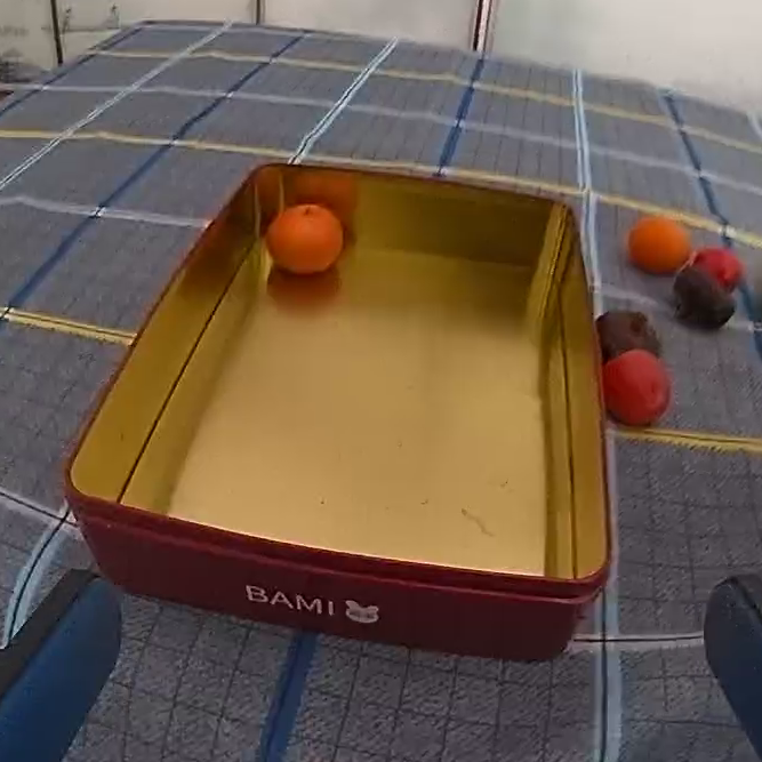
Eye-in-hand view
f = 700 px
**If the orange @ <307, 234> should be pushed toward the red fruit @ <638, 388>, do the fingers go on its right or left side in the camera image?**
left

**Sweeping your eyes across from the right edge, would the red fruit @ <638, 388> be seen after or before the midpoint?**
before

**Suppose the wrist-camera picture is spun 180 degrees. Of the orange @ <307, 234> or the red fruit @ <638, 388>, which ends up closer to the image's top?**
the red fruit

